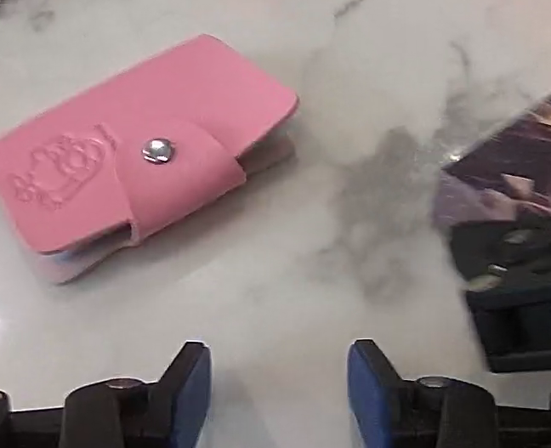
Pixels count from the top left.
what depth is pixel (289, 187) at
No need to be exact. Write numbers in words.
Twenty-one centimetres
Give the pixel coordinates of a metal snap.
(162, 151)
